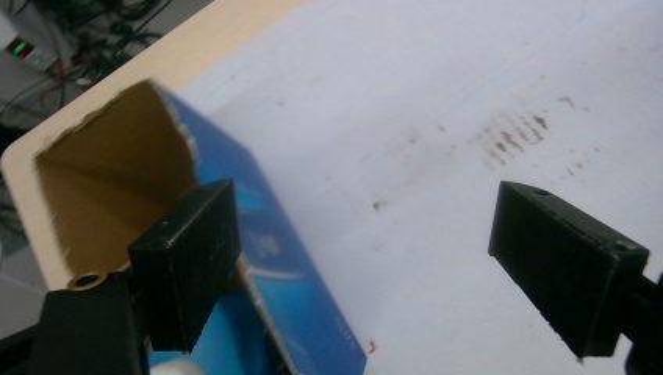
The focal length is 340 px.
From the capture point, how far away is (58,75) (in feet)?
4.515

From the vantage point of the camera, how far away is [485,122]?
0.338m

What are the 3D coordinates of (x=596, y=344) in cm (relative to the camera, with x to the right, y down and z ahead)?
(5.4, 3.2, 6.9)

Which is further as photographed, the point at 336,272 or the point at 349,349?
the point at 336,272

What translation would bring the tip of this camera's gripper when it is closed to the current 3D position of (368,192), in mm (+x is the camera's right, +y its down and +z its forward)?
(27, -2, 232)

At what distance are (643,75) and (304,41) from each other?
0.339 meters

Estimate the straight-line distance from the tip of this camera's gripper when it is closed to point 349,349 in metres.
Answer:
0.215

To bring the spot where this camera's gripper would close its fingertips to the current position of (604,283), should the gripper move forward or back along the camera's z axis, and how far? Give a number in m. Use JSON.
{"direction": "back", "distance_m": 0.049}

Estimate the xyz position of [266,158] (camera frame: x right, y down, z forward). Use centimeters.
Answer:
(-7.1, -3.2, 36.8)

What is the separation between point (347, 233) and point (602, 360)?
0.246 meters

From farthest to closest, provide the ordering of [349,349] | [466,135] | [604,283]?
[466,135], [349,349], [604,283]

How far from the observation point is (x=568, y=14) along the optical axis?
1.121ft

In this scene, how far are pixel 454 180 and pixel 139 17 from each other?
153.5cm

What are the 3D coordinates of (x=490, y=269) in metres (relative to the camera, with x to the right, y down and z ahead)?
(0.148, 0.076, 0.316)

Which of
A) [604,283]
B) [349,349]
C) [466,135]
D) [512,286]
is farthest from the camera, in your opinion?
[466,135]

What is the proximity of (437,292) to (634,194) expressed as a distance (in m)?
0.200

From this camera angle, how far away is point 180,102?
0.784ft

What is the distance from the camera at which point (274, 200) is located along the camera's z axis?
0.342 meters

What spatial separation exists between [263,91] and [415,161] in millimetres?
185

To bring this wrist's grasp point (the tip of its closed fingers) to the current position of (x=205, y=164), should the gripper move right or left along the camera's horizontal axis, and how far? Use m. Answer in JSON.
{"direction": "left", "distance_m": 0.087}

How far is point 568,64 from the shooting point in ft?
1.096

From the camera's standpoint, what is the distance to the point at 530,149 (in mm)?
327

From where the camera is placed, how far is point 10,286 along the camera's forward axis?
119.4 centimetres

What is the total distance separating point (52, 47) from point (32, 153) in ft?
4.296

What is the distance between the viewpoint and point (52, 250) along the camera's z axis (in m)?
0.415

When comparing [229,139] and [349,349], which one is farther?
[229,139]

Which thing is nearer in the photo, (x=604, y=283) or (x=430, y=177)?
(x=604, y=283)
